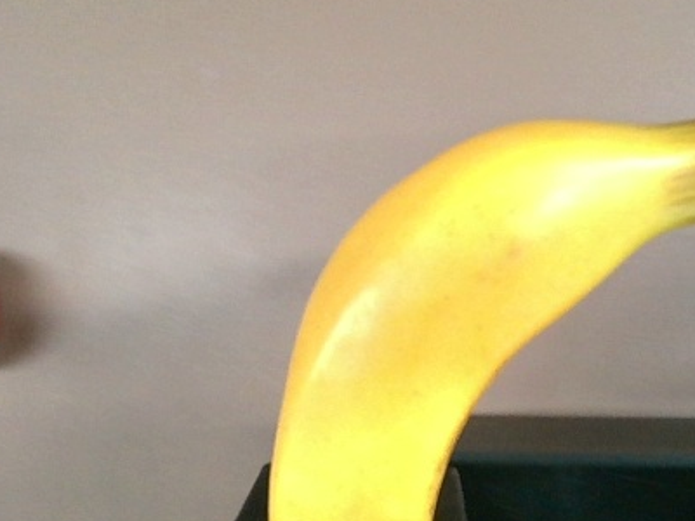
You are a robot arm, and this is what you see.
Does the banana at [430, 320] sit beyond the 200 mm mark from the camera?
A. Yes
B. No
B

Of the two, the spot at [560, 254] and the spot at [70, 466], which one is farther back?
A. the spot at [560, 254]
B. the spot at [70, 466]
B

Depth to the spot at [343, 382], please.
A. 118 mm
B. 72 mm
A

what is distance between the spot at [89, 459] and the banana at [430, 320]
A. 338 mm
B. 560 mm
A

Given 200 mm, is the spot at [89, 459] nearer the camera than that?
A. Yes
B. No
B

What depth does the camera see the spot at [433, 318] at?
A. 115 mm
B. 75 mm
C. 177 mm
A

